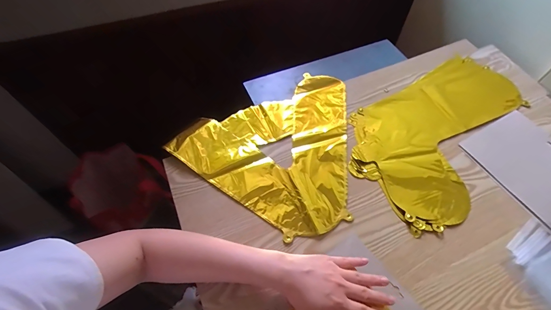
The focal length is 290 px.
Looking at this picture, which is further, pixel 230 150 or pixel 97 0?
pixel 97 0

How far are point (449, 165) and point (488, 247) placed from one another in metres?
0.150

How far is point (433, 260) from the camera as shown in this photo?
0.443 meters

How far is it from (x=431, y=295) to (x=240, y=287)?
0.277m

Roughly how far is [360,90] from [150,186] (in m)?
0.689

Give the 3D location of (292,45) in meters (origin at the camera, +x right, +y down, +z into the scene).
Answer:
(0.066, -0.422, 1.115)

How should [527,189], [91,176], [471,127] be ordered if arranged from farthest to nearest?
[91,176]
[471,127]
[527,189]

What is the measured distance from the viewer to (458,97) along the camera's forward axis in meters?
0.617

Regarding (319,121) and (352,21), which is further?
(352,21)

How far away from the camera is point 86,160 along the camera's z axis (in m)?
0.956

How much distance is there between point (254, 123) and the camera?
57.4 cm

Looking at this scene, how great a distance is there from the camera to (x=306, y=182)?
0.506 meters

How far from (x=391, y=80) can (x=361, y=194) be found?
0.979 feet

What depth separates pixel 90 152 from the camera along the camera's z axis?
0.941 metres

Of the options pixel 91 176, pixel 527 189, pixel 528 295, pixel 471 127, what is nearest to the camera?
pixel 528 295

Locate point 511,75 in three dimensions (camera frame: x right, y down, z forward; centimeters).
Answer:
(54.2, -18.3, 66.3)

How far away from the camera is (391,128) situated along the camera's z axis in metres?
0.574

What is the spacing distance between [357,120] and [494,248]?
31.0 centimetres

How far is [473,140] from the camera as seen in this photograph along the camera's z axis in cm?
56.0

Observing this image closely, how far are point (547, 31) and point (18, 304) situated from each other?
1113 millimetres

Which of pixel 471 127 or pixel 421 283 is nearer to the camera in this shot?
pixel 421 283

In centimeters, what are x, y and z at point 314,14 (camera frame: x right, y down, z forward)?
(14.0, -50.5, 104.0)

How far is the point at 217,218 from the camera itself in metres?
0.471
